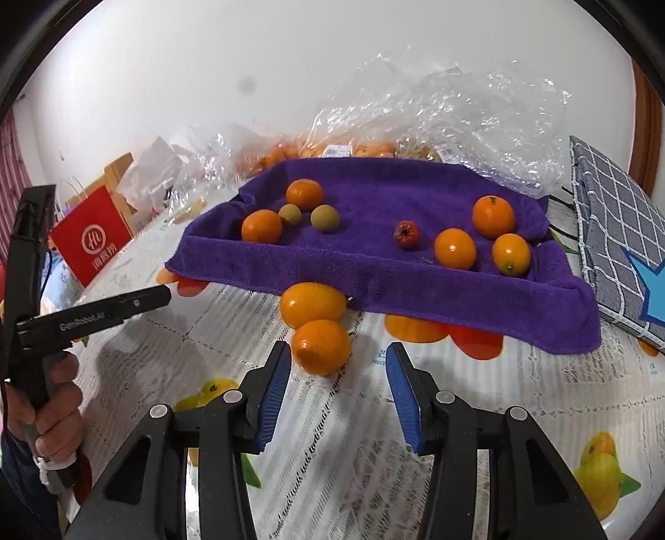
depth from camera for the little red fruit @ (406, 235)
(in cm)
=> 20.0
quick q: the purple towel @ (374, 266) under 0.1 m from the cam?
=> no
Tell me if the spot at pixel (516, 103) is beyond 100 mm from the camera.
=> yes
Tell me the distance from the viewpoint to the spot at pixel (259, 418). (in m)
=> 0.070
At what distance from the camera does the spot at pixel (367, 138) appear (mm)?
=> 368
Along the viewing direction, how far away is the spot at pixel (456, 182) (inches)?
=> 10.6
